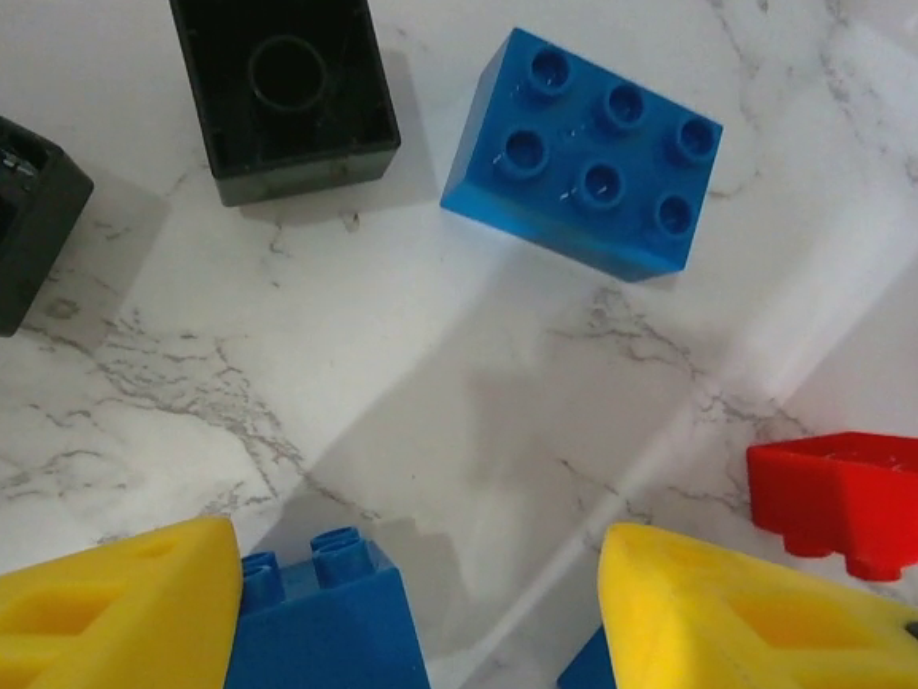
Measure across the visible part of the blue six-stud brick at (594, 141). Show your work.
True size ≈ 3.5 cm
Endpoints: (551, 250), (621, 77)
Size in pixels = √((621 - 551)² + (250 - 77)²) = 187 px
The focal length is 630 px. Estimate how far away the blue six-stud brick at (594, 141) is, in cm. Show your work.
Depth = focal length × true size / size in pixels = 630 × 3.5 / 187 = 11.8 cm
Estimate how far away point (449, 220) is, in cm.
13.2
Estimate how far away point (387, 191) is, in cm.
12.9
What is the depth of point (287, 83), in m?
0.105
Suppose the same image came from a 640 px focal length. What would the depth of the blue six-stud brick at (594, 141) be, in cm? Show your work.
Depth = focal length × true size / size in pixels = 640 × 3.5 / 187 = 12.0 cm
